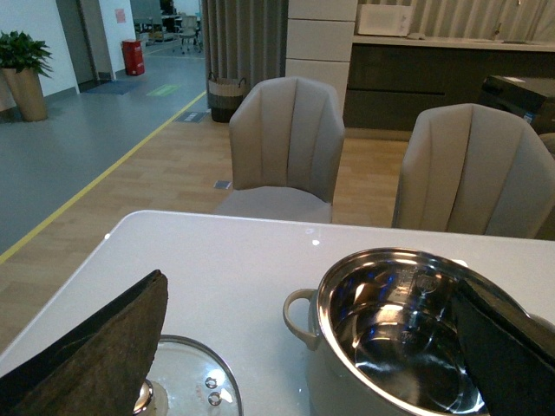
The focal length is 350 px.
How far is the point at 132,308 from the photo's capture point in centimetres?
8.0

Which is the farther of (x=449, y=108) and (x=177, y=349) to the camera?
(x=449, y=108)

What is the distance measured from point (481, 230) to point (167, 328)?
113.3 centimetres

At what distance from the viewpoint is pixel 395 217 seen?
3.911ft

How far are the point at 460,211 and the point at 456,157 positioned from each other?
201mm

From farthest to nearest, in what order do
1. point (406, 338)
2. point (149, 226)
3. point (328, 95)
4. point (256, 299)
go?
point (328, 95) → point (149, 226) → point (256, 299) → point (406, 338)

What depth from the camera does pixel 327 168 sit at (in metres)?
1.437

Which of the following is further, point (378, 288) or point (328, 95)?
point (328, 95)

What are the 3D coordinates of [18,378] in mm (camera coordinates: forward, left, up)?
(60, 45, -29)

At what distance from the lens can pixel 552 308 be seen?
589 millimetres

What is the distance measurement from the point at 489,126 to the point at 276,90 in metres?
0.781

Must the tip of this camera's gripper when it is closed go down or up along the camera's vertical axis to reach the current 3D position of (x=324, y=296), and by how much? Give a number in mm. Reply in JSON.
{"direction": "down", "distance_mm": 77}

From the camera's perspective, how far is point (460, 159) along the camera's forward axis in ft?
3.748

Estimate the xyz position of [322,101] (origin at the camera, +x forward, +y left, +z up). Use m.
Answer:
(1.359, -0.178, 0.437)

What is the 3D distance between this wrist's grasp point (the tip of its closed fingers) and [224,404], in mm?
398

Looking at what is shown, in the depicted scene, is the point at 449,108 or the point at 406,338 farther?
the point at 449,108

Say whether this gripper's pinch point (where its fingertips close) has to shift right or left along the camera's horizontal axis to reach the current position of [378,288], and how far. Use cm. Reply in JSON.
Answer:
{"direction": "right", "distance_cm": 12.8}

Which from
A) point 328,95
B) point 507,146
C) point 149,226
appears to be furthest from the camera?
point 328,95

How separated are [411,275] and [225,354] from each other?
285 millimetres

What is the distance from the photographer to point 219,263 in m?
0.684

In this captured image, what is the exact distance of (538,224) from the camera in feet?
3.561

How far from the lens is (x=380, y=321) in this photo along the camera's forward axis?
18.54 inches

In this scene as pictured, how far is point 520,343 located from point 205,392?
1.431 feet

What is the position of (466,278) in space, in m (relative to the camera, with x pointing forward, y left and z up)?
(0.428, -0.236, -0.082)

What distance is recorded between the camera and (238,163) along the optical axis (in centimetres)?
151.9

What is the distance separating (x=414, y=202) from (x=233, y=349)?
881mm

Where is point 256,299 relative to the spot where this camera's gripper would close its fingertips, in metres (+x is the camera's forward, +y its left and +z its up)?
(0.495, 0.044, -0.128)
